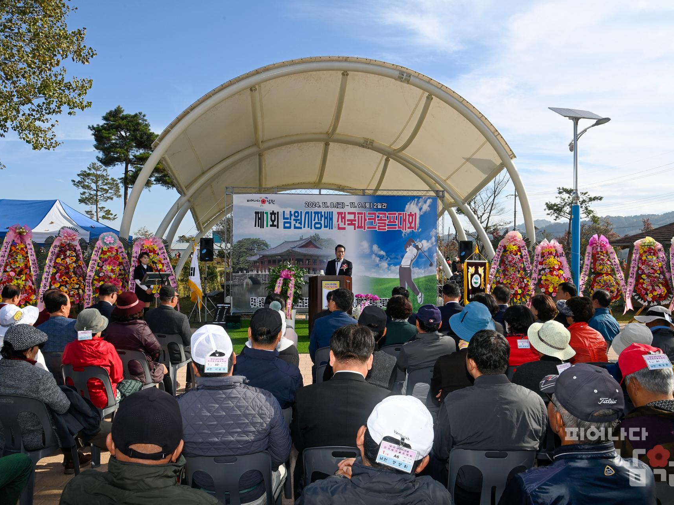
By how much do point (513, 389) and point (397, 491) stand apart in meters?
1.16

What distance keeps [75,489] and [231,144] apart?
13518mm

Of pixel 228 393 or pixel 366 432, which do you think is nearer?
pixel 366 432

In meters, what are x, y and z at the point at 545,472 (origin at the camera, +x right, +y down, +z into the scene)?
(0.73, 0.78, 1.73)

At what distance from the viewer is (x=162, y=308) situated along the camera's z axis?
5.28m

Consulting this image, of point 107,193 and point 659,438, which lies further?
point 107,193

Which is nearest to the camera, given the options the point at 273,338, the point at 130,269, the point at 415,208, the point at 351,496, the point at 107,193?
the point at 351,496

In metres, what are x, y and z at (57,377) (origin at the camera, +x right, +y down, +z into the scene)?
(-2.43, 1.09, 4.29)

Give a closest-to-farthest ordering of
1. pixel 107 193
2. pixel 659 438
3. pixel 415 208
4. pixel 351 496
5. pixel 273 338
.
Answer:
pixel 351 496 < pixel 659 438 < pixel 273 338 < pixel 415 208 < pixel 107 193

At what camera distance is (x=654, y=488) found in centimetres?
168

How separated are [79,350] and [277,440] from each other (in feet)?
7.21

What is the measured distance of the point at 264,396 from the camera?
2.45 metres

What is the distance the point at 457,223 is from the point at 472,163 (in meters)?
3.66

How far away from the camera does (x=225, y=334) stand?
263cm

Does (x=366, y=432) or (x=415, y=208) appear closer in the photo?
(x=366, y=432)

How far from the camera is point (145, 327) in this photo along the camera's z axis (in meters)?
4.62

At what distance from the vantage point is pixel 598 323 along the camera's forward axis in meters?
5.16

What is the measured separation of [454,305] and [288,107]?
30.5 feet

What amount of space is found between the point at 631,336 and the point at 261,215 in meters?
10.2

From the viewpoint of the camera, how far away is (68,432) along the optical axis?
312 centimetres

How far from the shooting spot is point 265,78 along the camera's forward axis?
11.3 m

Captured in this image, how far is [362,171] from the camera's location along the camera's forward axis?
1799 centimetres

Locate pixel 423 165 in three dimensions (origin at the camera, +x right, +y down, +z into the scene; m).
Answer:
(2.78, -2.83, 15.88)
